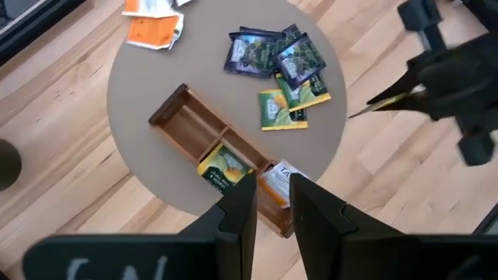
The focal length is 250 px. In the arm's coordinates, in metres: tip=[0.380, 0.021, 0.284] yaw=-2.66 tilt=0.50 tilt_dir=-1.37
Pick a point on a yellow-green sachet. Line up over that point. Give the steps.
Yellow-green sachet: pixel (222, 166)
Spot straight below the gripper: (230, 178)
Gap right in the picture ≈ -0.016 m
Gap up in the picture ≈ 0.017 m
Picture right, in the arm's axes = (cos(yaw), sin(yaw)) = (cos(-2.66), sin(-2.66)) = (-0.886, -0.463)
Picture up, in the arm's axes = (-sin(yaw), cos(yaw)) = (0.463, -0.886)
Move = gap right · picture right + gap up · picture up = -0.016 · (-0.886, -0.463) + 0.017 · (0.463, -0.886) = (0.022, -0.008) m
Goal = tip + move = (0.380, 0.021) + (0.022, -0.008) = (0.402, 0.013) m
Length of the move = √(0.022² + (-0.008)²) = 0.023 m
Lined up before the move (within 0.02 m)? 0.023 ≥ 0.02, so no
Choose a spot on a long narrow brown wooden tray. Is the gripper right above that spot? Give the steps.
Long narrow brown wooden tray: pixel (187, 125)
Spot straight below the gripper: (230, 178)
Gap right in the picture ≈ -0.067 m
Gap up in the picture ≈ 0.080 m
Picture right, in the arm's axes = (cos(yaw), sin(yaw)) = (cos(-2.66), sin(-2.66)) = (-0.886, -0.463)
Picture up, in the arm's axes = (-sin(yaw), cos(yaw)) = (0.463, -0.886)
Move = gap right · picture right + gap up · picture up = -0.067 · (-0.886, -0.463) + 0.080 · (0.463, -0.886) = (0.096, -0.040) m
Goal = tip + move = (0.380, 0.021) + (0.096, -0.040) = (0.476, -0.019) m
Length of the move = √(0.096² + (-0.040)²) = 0.104 m
Lined up (within 0.02 m)? 0.104 ≥ 0.02, so no
